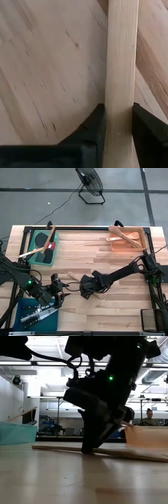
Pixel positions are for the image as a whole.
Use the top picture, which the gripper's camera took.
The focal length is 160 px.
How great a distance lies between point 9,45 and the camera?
9.5 centimetres

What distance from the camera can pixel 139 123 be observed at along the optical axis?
0.255 feet

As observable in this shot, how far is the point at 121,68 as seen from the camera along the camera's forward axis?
9.1 centimetres

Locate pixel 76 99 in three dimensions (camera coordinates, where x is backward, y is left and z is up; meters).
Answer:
(-0.093, 0.004, -0.009)

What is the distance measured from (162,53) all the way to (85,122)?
5.9cm

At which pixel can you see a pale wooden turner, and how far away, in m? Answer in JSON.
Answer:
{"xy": [119, 60], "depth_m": 0.091}

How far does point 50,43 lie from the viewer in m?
0.094

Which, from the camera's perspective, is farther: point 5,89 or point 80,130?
point 5,89

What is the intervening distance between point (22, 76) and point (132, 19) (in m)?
0.073

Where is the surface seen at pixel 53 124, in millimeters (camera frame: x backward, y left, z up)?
(-93, 17, -23)

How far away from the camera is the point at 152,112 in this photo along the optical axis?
8.6 cm

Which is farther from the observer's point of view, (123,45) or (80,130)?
(123,45)

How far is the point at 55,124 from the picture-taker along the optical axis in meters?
0.093

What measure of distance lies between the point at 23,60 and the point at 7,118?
0.113 ft

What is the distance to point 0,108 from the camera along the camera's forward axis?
0.310ft

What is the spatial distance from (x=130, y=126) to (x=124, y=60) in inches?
1.57

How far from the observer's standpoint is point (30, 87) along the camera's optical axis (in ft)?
0.306
